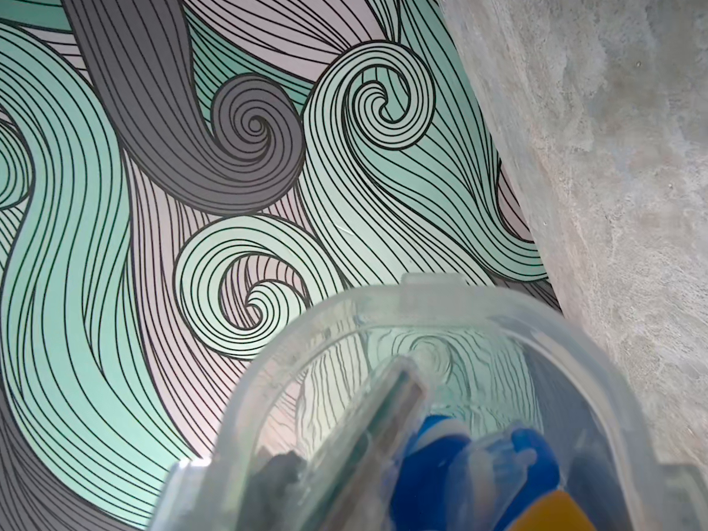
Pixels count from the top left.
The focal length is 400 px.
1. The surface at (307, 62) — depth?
17.8 in.
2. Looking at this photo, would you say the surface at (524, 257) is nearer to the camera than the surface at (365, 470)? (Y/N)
N.
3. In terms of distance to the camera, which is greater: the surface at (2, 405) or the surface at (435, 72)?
The surface at (2, 405).
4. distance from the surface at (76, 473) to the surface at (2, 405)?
4.4 in.
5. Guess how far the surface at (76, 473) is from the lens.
22.5 in.
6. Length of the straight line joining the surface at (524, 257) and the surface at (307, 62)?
13.5 in.
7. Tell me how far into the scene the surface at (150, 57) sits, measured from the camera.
18.1 in.
